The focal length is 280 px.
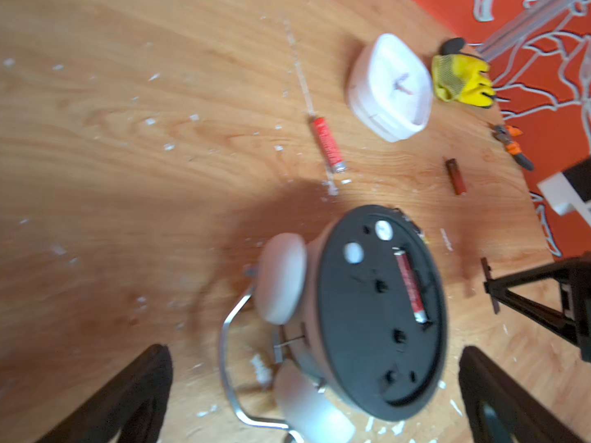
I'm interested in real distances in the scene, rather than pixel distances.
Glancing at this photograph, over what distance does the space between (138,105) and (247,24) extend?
127mm

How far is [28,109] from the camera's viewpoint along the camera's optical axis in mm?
149

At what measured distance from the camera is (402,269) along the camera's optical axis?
189 mm

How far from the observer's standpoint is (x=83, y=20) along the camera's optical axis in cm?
17.2

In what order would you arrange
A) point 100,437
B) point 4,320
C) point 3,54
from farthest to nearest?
1. point 3,54
2. point 4,320
3. point 100,437

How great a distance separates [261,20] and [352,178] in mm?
162

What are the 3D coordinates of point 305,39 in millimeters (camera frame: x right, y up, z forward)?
(12, 178, 276)

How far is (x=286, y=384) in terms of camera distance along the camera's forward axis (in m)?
0.155

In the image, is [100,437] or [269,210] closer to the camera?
[100,437]

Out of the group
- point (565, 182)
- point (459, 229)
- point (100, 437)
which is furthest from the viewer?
point (459, 229)

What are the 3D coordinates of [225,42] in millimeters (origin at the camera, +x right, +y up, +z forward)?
(-55, 137, 223)

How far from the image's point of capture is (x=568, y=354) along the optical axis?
417 millimetres

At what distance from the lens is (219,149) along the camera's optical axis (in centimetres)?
19.7

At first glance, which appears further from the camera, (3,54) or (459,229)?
(459,229)

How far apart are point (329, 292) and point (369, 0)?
414 mm

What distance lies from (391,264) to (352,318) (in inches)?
2.03

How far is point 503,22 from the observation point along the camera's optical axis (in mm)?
579

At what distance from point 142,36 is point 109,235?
0.127m

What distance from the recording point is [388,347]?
16.1 cm

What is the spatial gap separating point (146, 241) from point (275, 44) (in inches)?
7.81

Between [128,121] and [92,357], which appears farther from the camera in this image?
[128,121]

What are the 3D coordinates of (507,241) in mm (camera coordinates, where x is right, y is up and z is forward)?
(338, -29, 411)

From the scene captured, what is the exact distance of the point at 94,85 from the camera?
0.547ft
